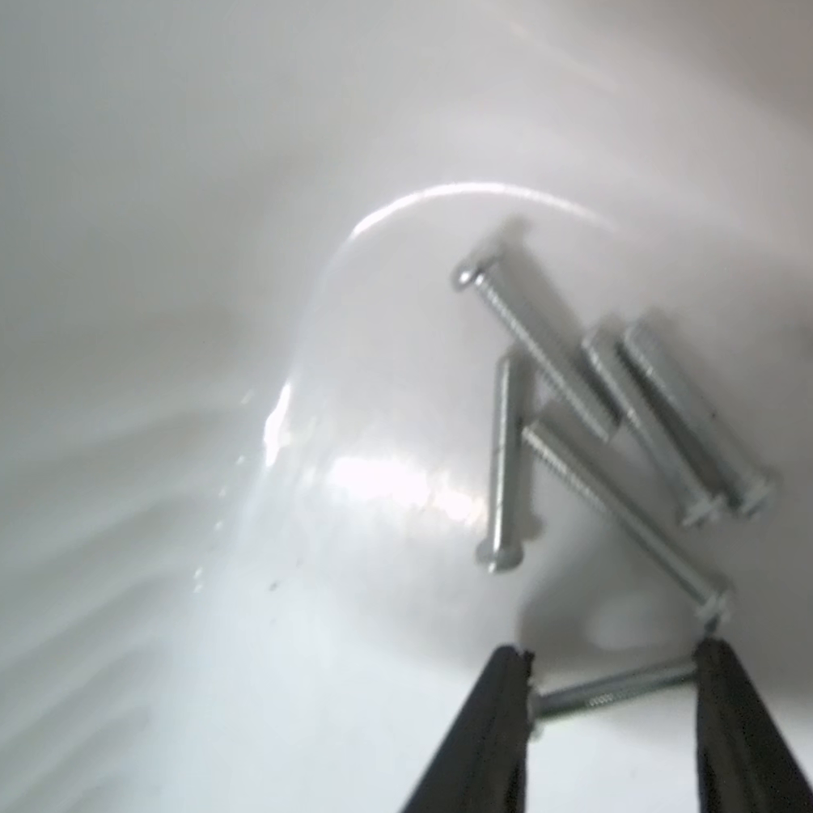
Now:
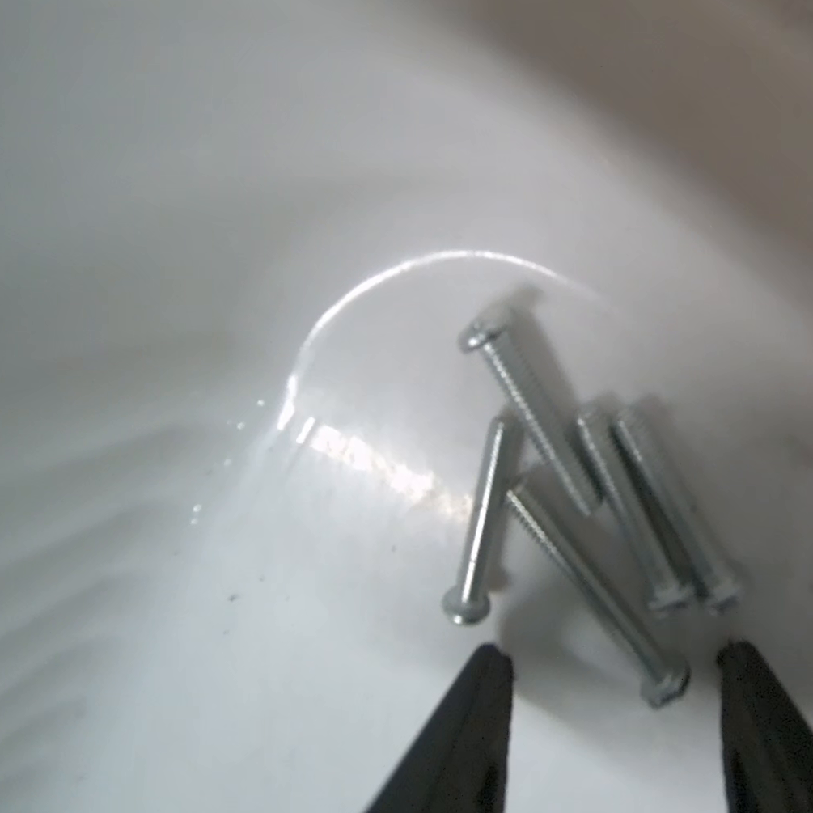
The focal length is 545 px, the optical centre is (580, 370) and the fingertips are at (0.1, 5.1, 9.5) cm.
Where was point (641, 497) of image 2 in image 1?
[658, 412]
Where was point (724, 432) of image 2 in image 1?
[731, 333]
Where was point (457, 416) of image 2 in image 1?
[463, 361]
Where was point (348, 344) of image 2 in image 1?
[346, 302]
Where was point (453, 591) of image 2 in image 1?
[485, 542]
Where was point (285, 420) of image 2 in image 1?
[296, 391]
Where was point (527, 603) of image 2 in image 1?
[559, 543]
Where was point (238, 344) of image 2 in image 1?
[239, 320]
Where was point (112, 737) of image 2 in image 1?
[177, 742]
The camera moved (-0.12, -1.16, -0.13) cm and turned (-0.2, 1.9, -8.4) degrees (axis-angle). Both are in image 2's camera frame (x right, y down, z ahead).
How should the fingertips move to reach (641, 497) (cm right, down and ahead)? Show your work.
Match in image 1: (658, 412)
Lens distortion: small
Without the rotation = (658, 412) rotated by (0.2, -1.9, 8.4) degrees = (633, 420)
Disparity in y = 420 - 497 = -77 px
Pixels from centre = 420 - 370 = 50 px
Depth = (focal length · move down - pixels from centre · move ahead) / disparity = (545 · (-1.16) - 50 · (-0.13)) / (-77) = (-632.2 - (-6.5)) / (-77) = -625.7 / (-77) = 8.1 cm
Right of the camera = (x - centre x) · depth / focal length = (641 - 580) · 8.1 / 545 = 0.9 cm
Down from the camera = (y - centre y) · depth / focal length = (497 - 370) · 8.1 / 545 = 1.9 cm
From the fingertips = (right, down, depth) - fingertips = (0.9, 1.9, 8.1) - (0.1, 5.1, 9.5) = (0.8, -3.2, -1.4) cm
Between the fingers? no
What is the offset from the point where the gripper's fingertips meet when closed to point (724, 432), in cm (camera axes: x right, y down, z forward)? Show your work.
Match in image 1: (731, 333)
Lens distortion: small
Without the rotation = (731, 333) rotated by (0.2, -1.9, 8.4) degrees = (716, 352)
Disparity in y = 352 - 432 = -80 px
Pixels from centre = 352 - 370 = -18 px
Depth = (focal length · move down - pixels from centre · move ahead) / disparity = (545 · (-1.16) - (-18) · (-0.13)) / (-80) = (-632.2 - 2.34) / (-80) = -634.54 / (-80) = 7.9 cm
Right of the camera = (x - centre x) · depth / focal length = (724 - 580) · 7.9 / 545 = 2.1 cm
Down from the camera = (y - centre y) · depth / focal length = (432 - 370) · 7.9 / 545 = 0.9 cm
From the fingertips = (right, down, depth) - fingertips = (2.1, 0.9, 7.9) - (0.1, 5.1, 9.5) = (2.0, -4.2, -1.6) cm
Between the fingers? no
